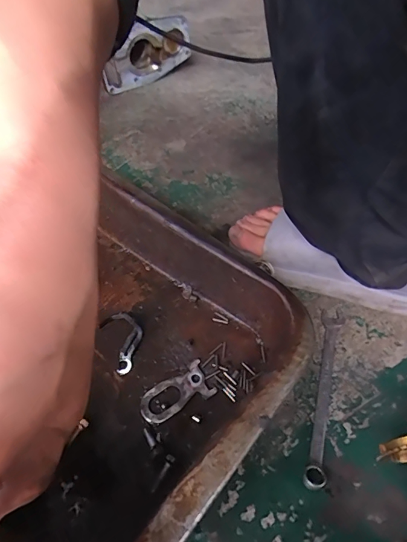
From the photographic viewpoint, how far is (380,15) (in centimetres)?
21.4

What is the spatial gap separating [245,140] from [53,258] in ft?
2.124

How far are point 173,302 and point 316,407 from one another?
0.636 feet

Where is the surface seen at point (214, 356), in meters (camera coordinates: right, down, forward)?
(0.011, 0.090, 0.417)

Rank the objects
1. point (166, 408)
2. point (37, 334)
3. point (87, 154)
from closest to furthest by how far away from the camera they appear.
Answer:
point (37, 334) < point (87, 154) < point (166, 408)

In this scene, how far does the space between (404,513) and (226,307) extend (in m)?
0.251

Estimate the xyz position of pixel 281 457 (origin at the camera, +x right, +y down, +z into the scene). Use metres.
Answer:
(0.074, 0.178, 0.378)

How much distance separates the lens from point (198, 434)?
37.6cm

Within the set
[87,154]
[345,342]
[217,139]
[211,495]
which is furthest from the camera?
[217,139]

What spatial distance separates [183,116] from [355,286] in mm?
477

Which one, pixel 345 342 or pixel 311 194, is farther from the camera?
pixel 345 342

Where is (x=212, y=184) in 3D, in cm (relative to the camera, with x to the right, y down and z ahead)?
(1.4, -13.8, 63.3)

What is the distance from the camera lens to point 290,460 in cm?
37.5

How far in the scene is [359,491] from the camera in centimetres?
36.0

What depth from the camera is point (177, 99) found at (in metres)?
0.783

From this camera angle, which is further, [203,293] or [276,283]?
[203,293]

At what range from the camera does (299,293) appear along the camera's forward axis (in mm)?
500

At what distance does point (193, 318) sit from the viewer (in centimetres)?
44.9

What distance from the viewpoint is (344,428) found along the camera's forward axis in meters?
0.395

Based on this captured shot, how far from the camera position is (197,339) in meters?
0.432

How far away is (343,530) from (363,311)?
23.5cm

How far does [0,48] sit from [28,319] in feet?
0.324

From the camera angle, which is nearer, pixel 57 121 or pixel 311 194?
pixel 57 121
